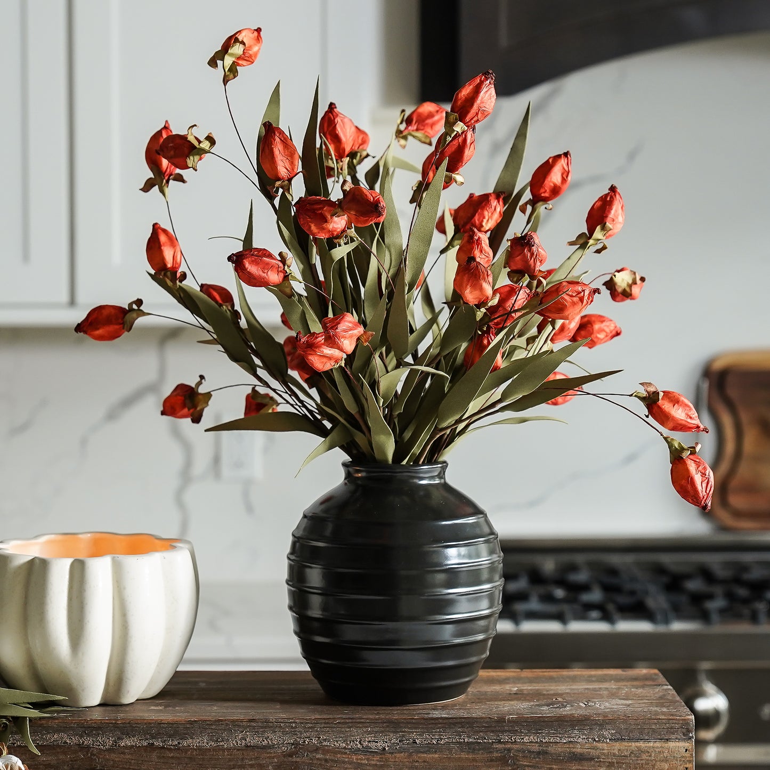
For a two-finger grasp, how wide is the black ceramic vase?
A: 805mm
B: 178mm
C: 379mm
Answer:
B
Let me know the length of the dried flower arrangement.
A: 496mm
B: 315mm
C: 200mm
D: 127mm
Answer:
A
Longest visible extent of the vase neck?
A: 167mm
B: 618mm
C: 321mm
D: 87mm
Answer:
D
